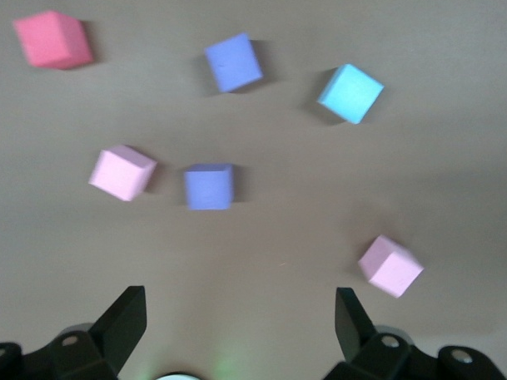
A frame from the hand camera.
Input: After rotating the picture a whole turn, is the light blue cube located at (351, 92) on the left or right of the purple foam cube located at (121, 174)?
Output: right
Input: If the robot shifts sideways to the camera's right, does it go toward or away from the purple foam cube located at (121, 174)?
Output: away from
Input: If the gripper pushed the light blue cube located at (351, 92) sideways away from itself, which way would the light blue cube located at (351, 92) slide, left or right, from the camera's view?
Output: right
